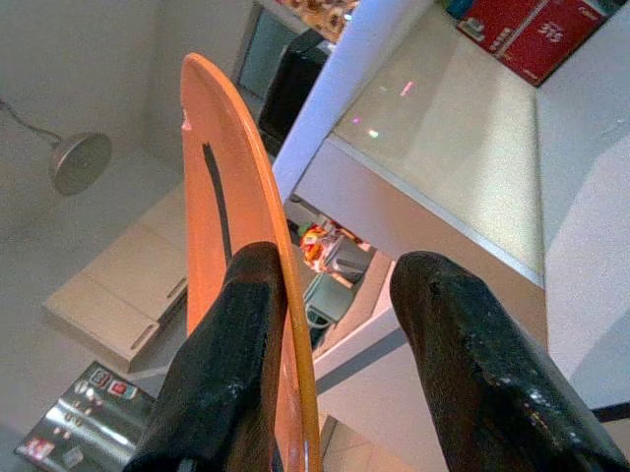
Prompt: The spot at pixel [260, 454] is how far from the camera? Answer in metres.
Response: 0.063 m.

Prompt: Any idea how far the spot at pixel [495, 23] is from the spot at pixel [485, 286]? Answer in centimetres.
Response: Straight line: 84.7 cm.

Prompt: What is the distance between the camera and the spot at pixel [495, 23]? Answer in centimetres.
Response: Roughly 74.8 cm.

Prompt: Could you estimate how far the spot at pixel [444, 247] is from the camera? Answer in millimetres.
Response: Looks like 433 mm.

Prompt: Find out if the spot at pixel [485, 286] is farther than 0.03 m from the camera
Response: Yes

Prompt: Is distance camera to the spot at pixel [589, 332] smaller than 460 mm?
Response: Yes

